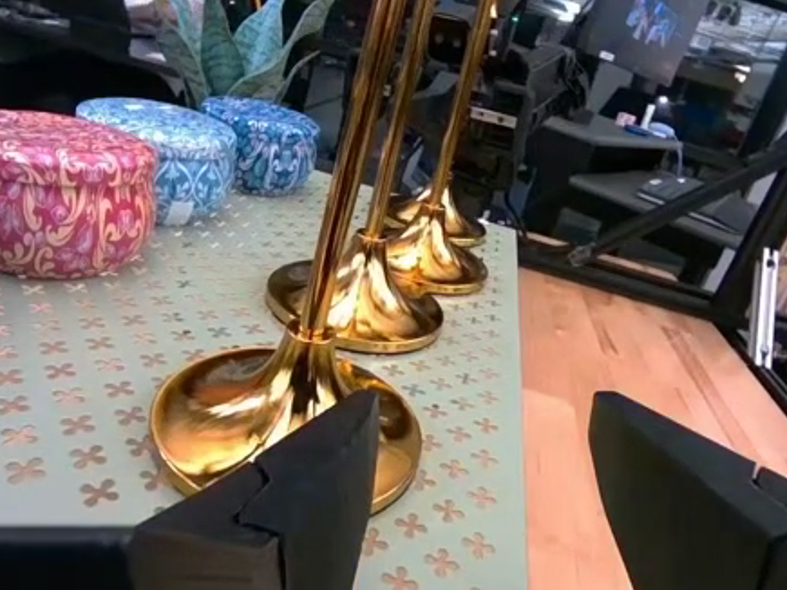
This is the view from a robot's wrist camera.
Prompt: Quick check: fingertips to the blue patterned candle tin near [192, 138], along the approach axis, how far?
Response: Around 15.8 cm.

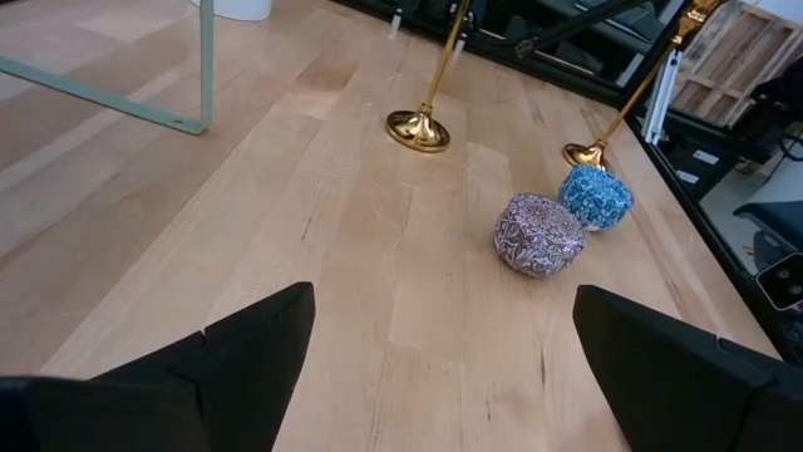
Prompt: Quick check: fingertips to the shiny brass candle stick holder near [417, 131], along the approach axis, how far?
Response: Around 31.3 cm.

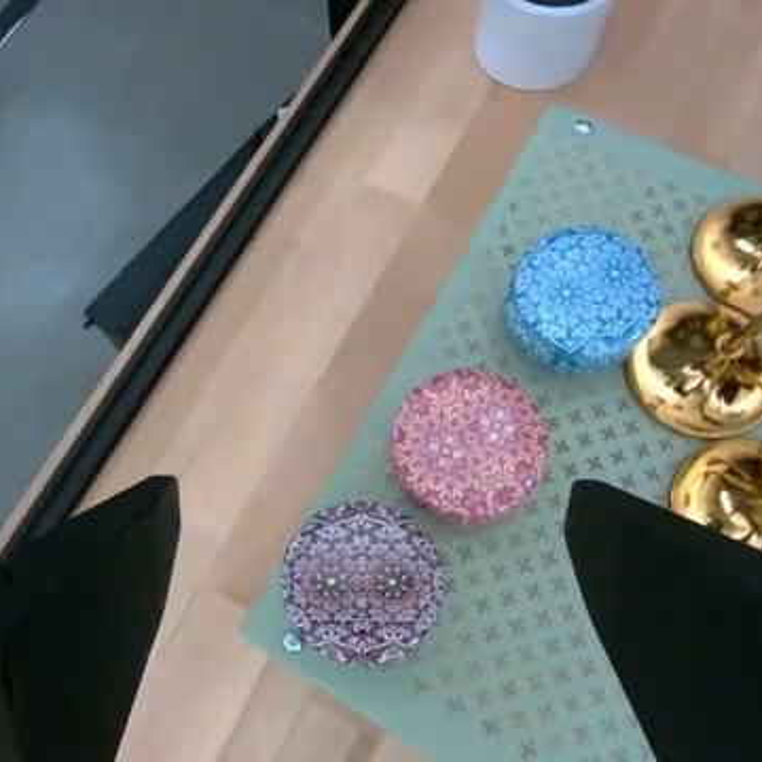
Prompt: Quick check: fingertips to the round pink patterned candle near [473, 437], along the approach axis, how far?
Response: Around 15.9 cm.

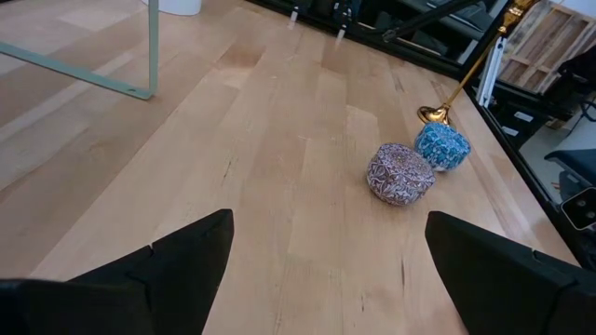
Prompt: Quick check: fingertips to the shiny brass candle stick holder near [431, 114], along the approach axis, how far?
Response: Around 39.7 cm.

